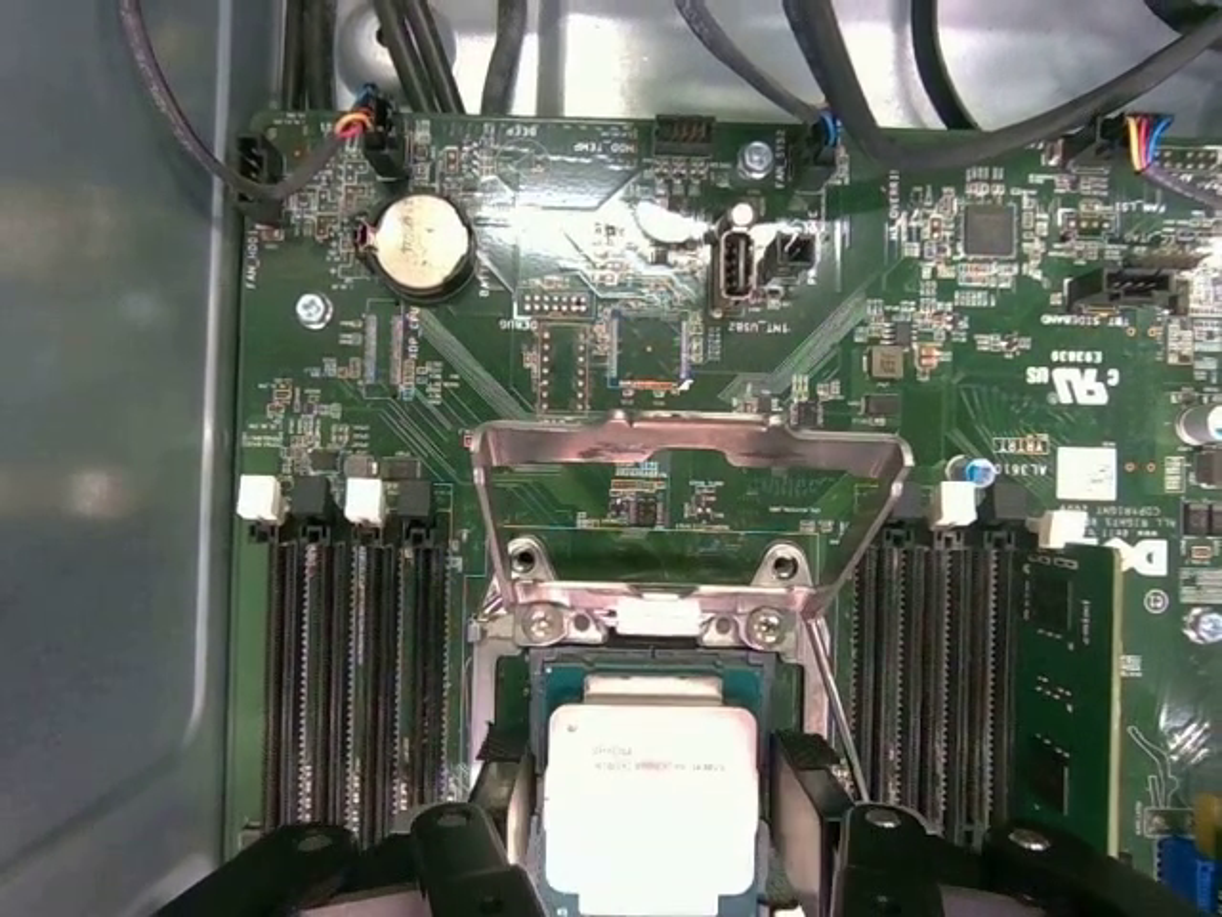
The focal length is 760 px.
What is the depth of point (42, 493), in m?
0.111
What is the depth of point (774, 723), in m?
0.159
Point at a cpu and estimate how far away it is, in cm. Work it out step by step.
Position in the image: (650, 791)
Edge pixels: (543, 809), (758, 809)
Apparent size = 758 − 543 = 215 px
Real size ≈ 4.3 cm
Depth = focal length × real size / apparent size = 760 × 4.3 / 215 = 15.2 cm
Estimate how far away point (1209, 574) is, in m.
0.166
